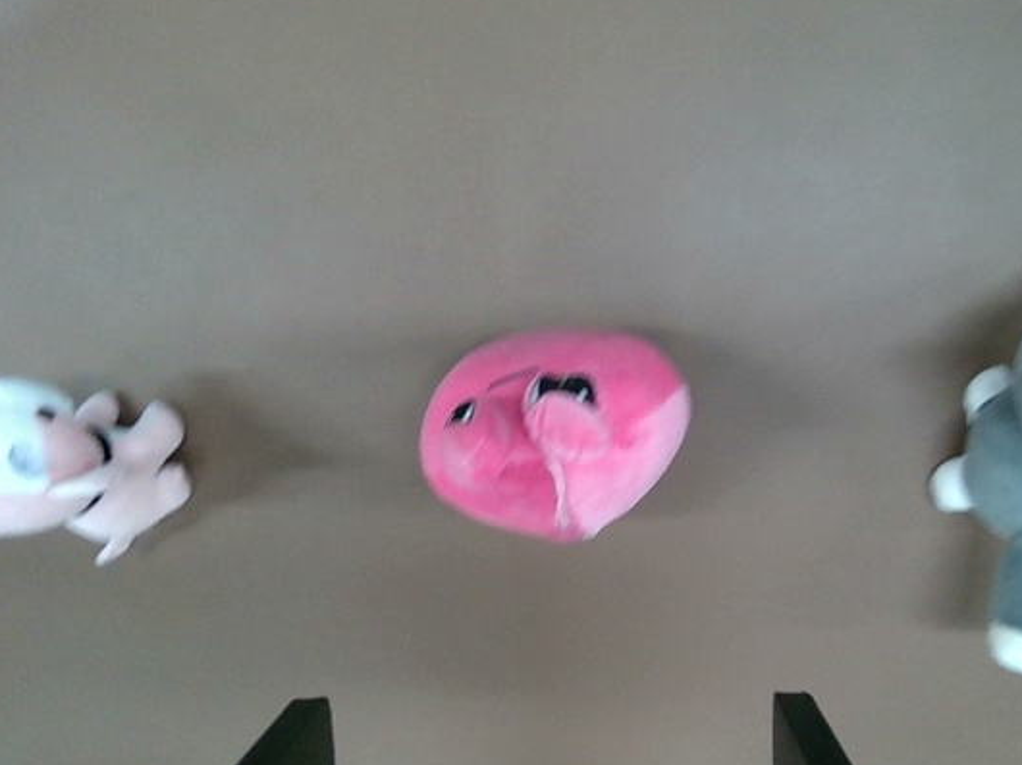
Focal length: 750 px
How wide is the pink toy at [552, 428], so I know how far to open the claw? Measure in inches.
6.5 in
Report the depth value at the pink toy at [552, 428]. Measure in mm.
419 mm
